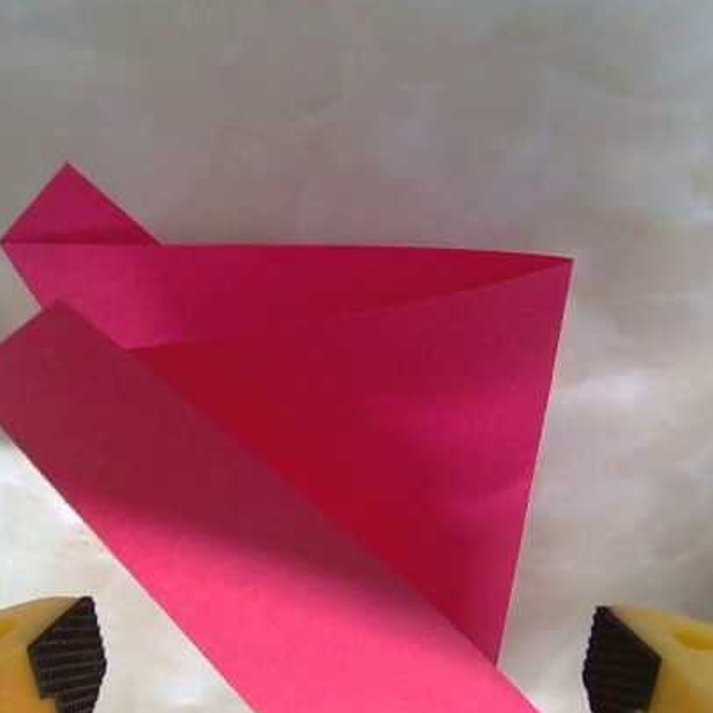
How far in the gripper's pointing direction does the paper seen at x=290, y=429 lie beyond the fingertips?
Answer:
Roughly 2.1 cm ahead of the tips.
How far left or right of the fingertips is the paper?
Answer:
My estimate is 0.8 cm to the left.
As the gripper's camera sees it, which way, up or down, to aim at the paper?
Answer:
Up, in the image.
